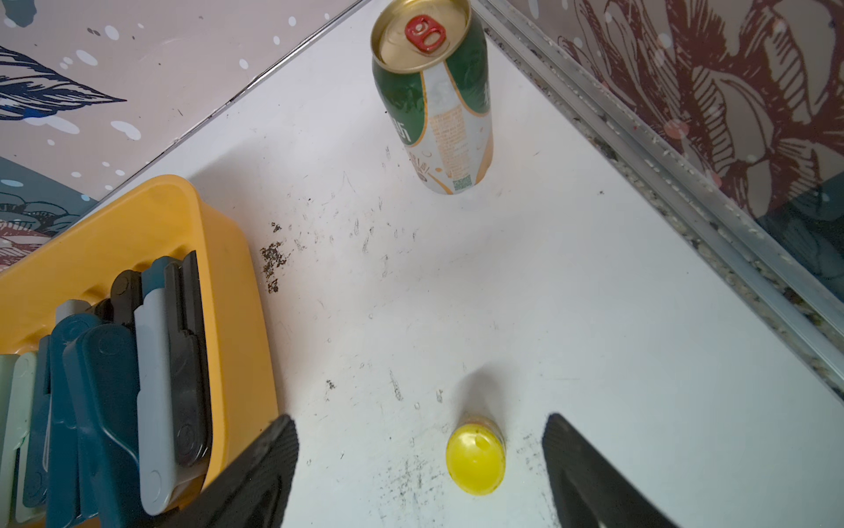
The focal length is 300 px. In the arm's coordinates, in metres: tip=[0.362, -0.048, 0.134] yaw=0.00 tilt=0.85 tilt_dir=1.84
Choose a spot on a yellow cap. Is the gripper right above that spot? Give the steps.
Yellow cap: at (476, 449)
Spot straight below the gripper: (472, 400)
Gap right in the image ≈ 0.005 m
Gap up in the image ≈ -0.021 m
Image right, in the arm's axes = (cos(yaw), sin(yaw)) = (cos(0.00), sin(0.00)) = (1.000, 0.000)
Image up, in the arm's axes = (-sin(yaw), cos(yaw)) = (0.000, 1.000)
Move = gap right * image right + gap up * image up = 0.005 * (1.000, 0.000) + (-0.021) * (0.000, 1.000) = (0.005, -0.021) m
Goal = tip + move = (0.362, -0.048) + (0.005, -0.021) = (0.367, -0.069) m
Length of the move = sqrt(0.005^2 + (-0.021)^2) = 0.022 m
Lined up (within 0.02 m)? 0.022 >= 0.02, so no
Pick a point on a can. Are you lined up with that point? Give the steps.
Can: at (429, 42)
Spot straight below the gripper: (472, 400)
Gap right in the image ≈ 0.002 m
Gap up in the image ≈ 0.162 m
Image right, in the arm's axes = (cos(yaw), sin(yaw)) = (cos(0.00), sin(0.00)) = (1.000, 0.000)
Image up, in the arm's axes = (-sin(yaw), cos(yaw)) = (0.000, 1.000)
Move = gap right * image right + gap up * image up = 0.002 * (1.000, 0.000) + 0.162 * (0.000, 1.000) = (0.002, 0.162) m
Goal = tip + move = (0.362, -0.048) + (0.002, 0.162) = (0.364, 0.114) m
Length of the move = sqrt(0.002^2 + 0.162^2) = 0.162 m
Lined up (within 0.02 m)? 0.162 >= 0.02, so no
